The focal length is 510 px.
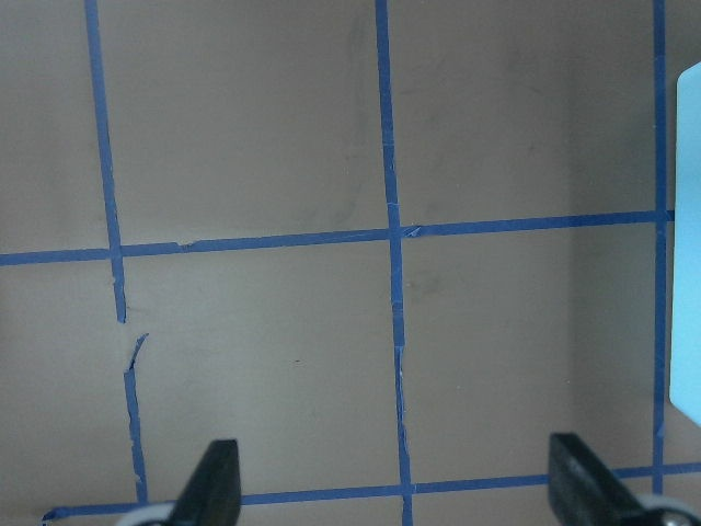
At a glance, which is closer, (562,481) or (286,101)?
(562,481)

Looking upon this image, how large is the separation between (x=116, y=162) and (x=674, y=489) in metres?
0.593

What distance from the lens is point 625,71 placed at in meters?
0.433

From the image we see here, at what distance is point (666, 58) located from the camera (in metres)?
0.432

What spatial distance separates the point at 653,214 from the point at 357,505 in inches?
14.90

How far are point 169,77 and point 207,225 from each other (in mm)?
128

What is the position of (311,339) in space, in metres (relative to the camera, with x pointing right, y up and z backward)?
(-0.041, -0.072, -0.457)

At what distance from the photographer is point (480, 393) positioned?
465 millimetres

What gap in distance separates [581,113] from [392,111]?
6.41 inches

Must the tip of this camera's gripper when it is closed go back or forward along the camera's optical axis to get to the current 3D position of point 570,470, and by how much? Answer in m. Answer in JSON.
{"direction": "back", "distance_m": 0.029}

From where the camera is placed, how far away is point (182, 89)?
1.408 ft

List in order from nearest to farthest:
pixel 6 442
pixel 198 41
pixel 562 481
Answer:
1. pixel 562 481
2. pixel 198 41
3. pixel 6 442

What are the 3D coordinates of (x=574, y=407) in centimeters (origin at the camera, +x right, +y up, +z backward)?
(20.1, -13.6, -46.7)

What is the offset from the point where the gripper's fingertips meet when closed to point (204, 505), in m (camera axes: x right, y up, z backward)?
(-0.045, 0.006, 0.048)

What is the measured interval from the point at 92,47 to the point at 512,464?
0.523m

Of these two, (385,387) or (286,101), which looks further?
(385,387)

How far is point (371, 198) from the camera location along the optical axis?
0.443m

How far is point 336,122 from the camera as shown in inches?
17.11

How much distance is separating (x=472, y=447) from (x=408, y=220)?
0.720 feet

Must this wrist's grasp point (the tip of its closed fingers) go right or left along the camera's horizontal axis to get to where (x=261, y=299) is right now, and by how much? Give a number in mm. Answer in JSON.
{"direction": "left", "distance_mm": 96}

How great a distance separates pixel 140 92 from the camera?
0.429m

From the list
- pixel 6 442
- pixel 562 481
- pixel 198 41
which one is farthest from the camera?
pixel 6 442

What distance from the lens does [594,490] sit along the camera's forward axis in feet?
0.385

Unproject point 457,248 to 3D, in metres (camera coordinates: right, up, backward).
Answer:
(0.089, 0.010, -0.449)

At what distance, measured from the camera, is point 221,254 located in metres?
0.446

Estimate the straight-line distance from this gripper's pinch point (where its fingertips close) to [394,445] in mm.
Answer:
330
